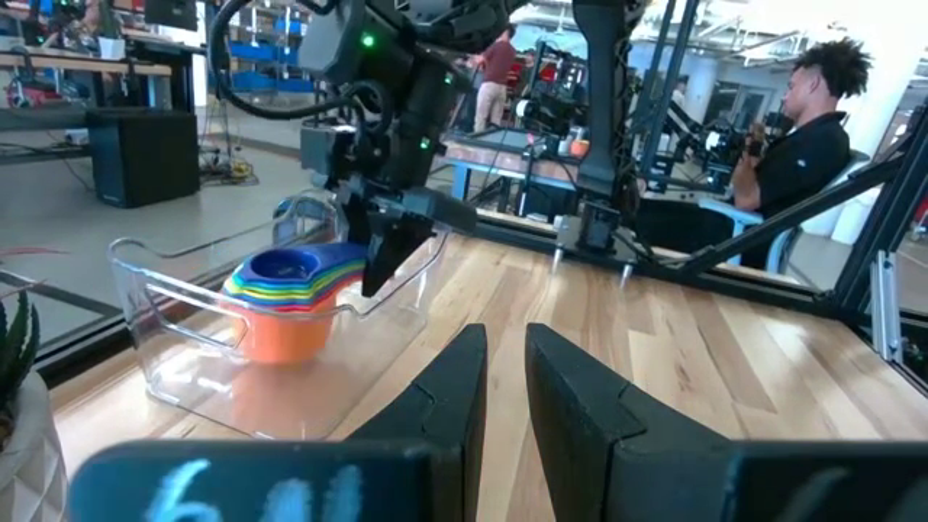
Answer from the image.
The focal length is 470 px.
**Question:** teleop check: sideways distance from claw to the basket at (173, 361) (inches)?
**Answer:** Left 9.6 in.

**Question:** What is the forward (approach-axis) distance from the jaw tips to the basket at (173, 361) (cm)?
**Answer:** 22.3 cm.

